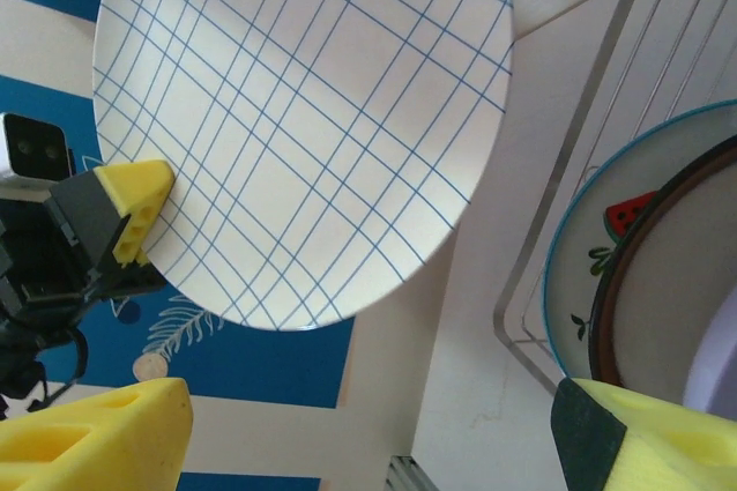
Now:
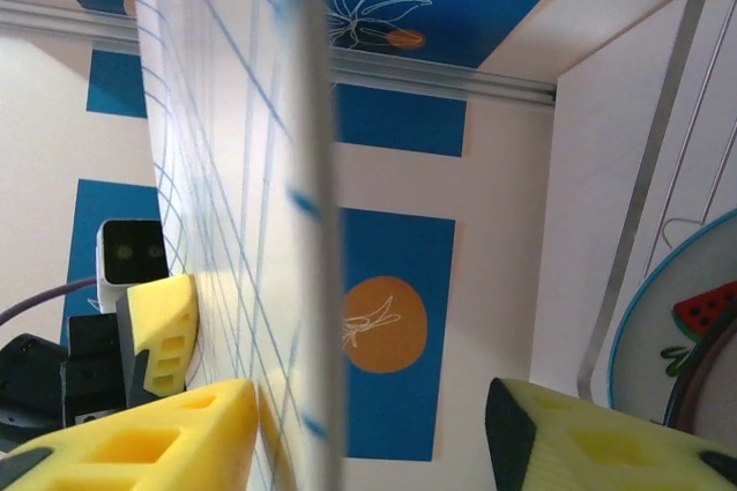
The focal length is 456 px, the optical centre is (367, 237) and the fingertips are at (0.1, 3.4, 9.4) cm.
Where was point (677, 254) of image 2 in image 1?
[610, 163]
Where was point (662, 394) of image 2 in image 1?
[588, 292]
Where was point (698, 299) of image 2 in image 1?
[625, 205]
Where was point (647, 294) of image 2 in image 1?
[578, 206]
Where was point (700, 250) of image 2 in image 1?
[630, 159]
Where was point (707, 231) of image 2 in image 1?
[639, 141]
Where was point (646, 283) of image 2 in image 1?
[578, 195]
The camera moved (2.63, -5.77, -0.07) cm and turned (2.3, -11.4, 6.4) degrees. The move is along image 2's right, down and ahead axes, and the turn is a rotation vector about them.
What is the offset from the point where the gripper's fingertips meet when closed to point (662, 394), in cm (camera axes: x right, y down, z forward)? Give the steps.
In image 1: (588, 292)
Lens distortion: small
With the camera's turn undone = (588, 292) rotated by (-2.3, 11.4, -6.4) degrees = (722, 285)
Parallax in y = 285 - 394 = -109 px
Pixels from centre = 285 - 237 = 48 px
Depth = (focal length × move down - pixels from centre × move ahead) / parallax = (456 × (-5.77) - 48 × (-0.07)) / (-109) = (-2631.12 - (-3.36)) / (-109) = -2627.76 / (-109) = 24.1 cm
Right of the camera ≈ 15.8 cm
Down from the camera ≈ 8.4 cm
Offset = (right, down, depth) - fingertips = (15.8, 8.4, 24.1) - (0.1, 3.4, 9.4) = (15.7, 5.0, 14.7) cm
Would closing now pinch that exact spot? no
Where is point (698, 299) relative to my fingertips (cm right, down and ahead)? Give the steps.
In image 1: (625, 205)
Lens distortion: small
With the camera's turn undone = (625, 205) rotated by (-2.3, 11.4, -6.4) degrees = (755, 182)
Parallax in y = 182 - 299 = -117 px
Pixels from centre = 182 - 237 = -55 px
Depth = (focal length × move down - pixels from centre × move ahead) / parallax = (456 × (-5.77) - (-55) × (-0.07)) / (-117) = (-2631.12 - 3.85) / (-117) = -2634.97 / (-117) = 22.5 cm
Right of the camera ≈ 16.6 cm
Down from the camera ≈ 3.1 cm
Offset = (right, down, depth) - fingertips = (16.6, 3.1, 22.5) - (0.1, 3.4, 9.4) = (16.5, -0.3, 13.1) cm
Would closing now pinch that exact spot? no
